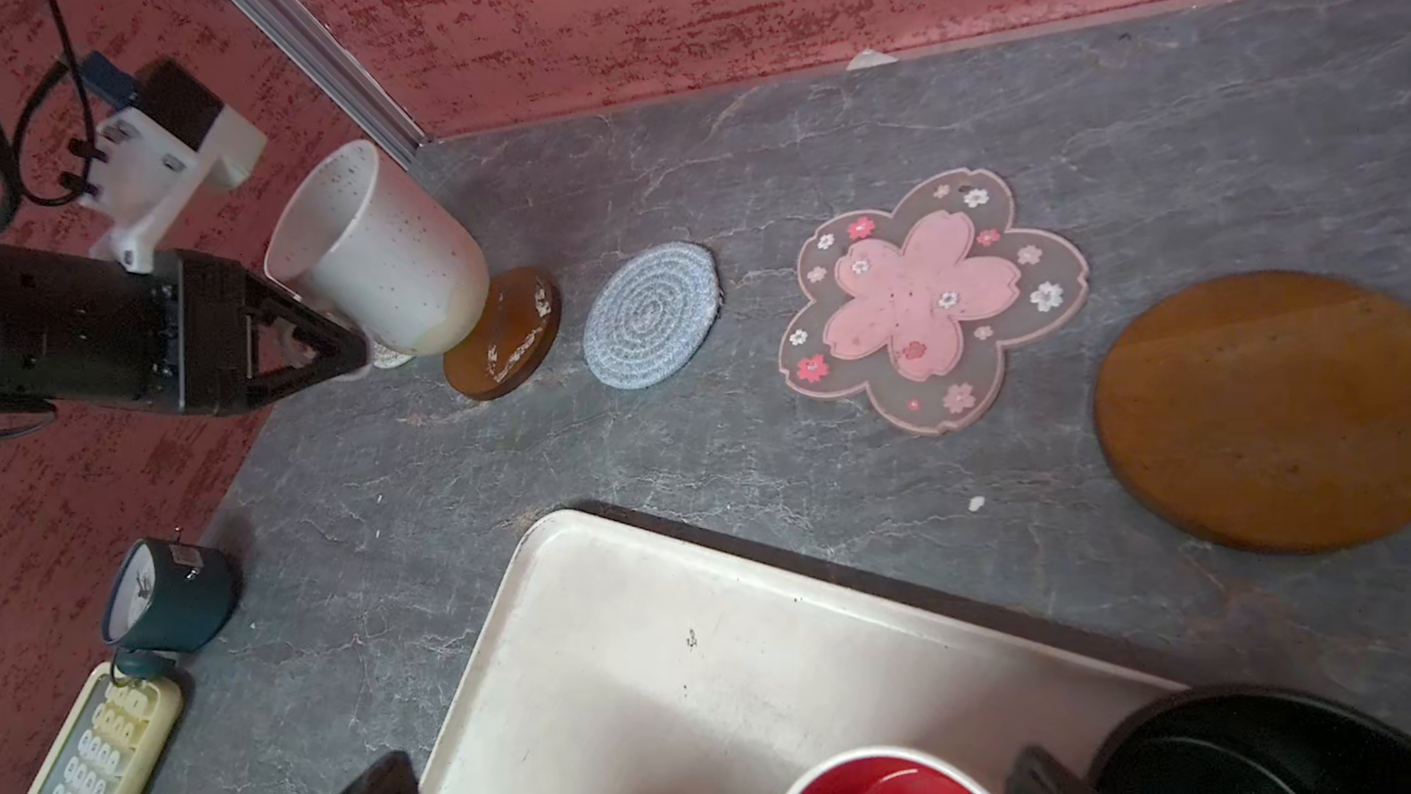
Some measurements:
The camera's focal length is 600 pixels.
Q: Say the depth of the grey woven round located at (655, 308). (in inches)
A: 16.1 inches
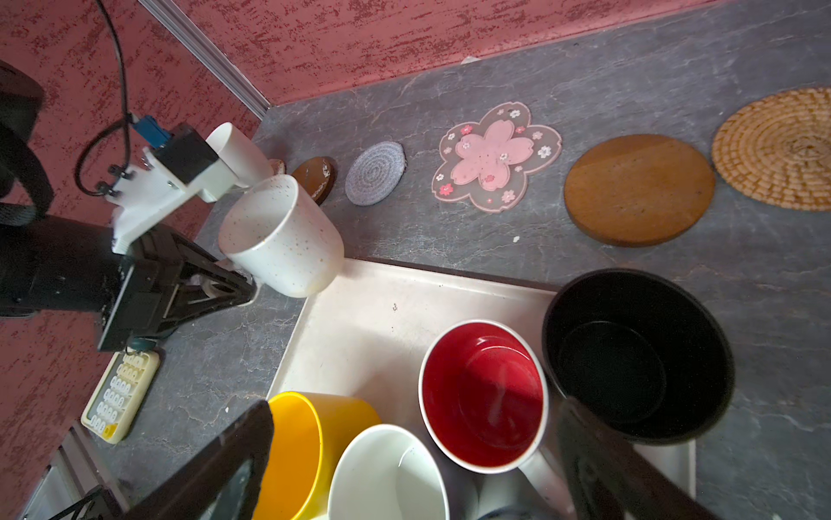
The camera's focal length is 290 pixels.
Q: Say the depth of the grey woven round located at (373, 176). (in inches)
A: 17.3 inches
